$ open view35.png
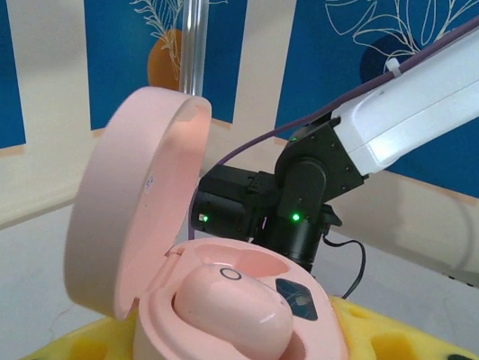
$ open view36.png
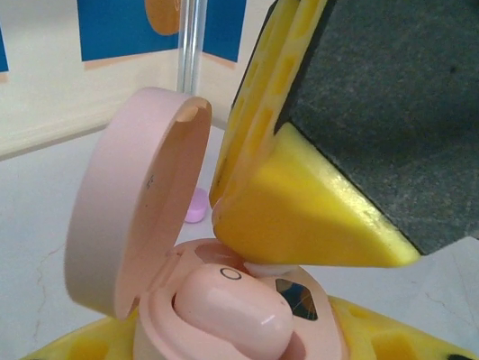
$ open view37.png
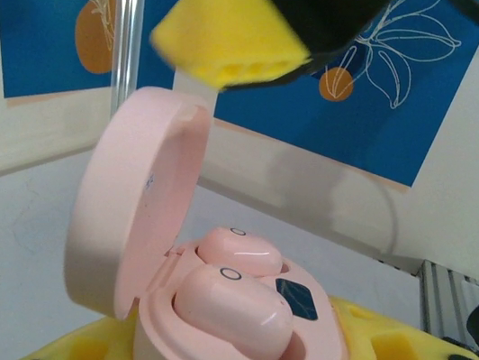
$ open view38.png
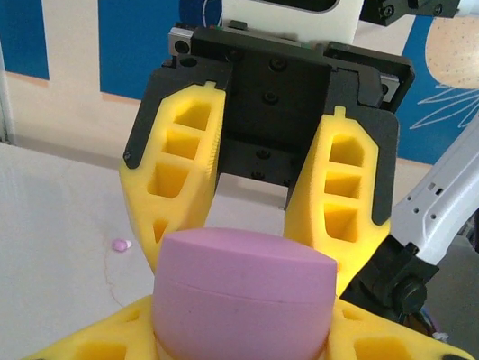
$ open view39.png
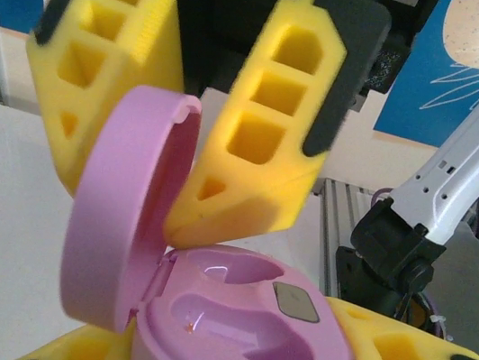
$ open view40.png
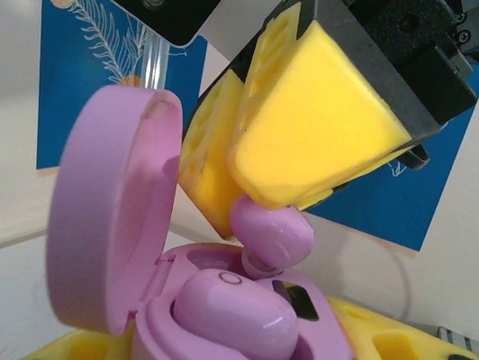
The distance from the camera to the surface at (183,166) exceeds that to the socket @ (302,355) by 2.7 cm.
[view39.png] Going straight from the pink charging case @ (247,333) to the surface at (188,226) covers 2.4 cm.
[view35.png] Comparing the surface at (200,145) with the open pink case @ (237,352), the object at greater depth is the surface at (200,145).
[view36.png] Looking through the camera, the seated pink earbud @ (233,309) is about 5.8 cm away.
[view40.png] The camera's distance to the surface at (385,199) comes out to 66.7 cm.
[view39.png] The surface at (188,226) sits 7.3 cm from the camera.
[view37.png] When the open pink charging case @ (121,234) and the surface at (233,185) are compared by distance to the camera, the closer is the open pink charging case @ (121,234).
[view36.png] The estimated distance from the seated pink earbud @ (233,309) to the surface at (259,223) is 1.7 cm.
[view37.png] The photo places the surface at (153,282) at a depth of 6.9 cm.
